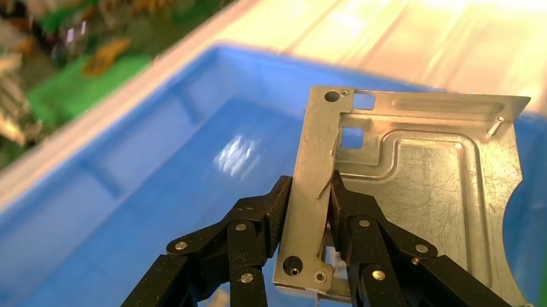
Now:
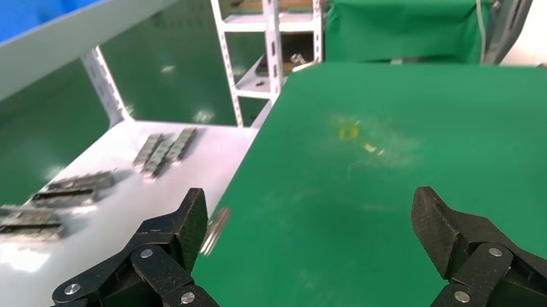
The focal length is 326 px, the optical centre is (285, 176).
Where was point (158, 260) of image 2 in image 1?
on the gripper
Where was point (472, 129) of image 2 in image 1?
out of view
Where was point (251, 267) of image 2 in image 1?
out of view
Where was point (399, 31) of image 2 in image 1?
out of view
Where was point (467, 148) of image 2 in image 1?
out of view
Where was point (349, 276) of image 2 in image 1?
out of view
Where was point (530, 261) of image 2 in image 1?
on the gripper
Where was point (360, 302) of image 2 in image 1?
out of view
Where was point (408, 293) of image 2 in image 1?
out of view
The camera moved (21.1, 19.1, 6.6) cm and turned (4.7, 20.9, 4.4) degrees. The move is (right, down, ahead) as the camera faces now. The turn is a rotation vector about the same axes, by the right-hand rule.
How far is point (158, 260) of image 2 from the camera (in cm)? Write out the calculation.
Match in image 1: it moves with the camera, so can't triangulate
Depth by eye ≈ 10.4 cm
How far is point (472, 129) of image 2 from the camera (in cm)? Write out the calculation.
Match in image 1: out of view, so can't triangulate
Depth by eye ≈ 56.6 cm
